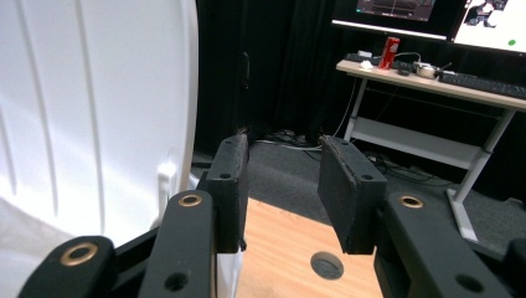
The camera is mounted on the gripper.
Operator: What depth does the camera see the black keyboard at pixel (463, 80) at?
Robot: That's 120 cm.
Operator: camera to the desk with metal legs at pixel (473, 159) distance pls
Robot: Estimated at 151 cm.
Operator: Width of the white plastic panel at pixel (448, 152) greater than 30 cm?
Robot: no
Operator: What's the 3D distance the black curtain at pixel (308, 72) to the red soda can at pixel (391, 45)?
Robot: Around 76 cm.
